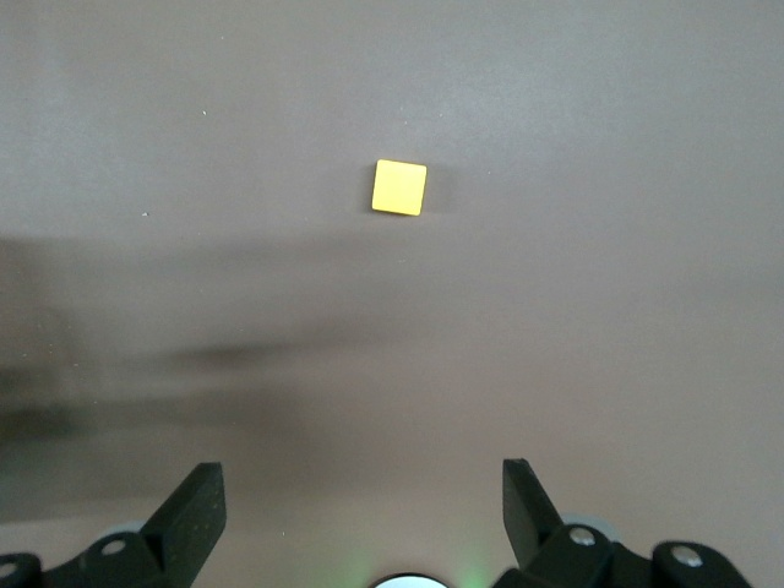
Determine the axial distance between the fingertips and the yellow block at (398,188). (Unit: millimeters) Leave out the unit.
345
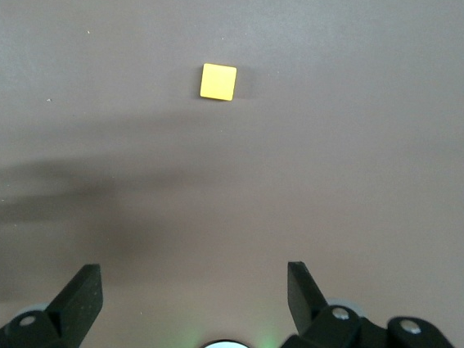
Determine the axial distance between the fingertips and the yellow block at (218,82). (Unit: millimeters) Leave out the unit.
346
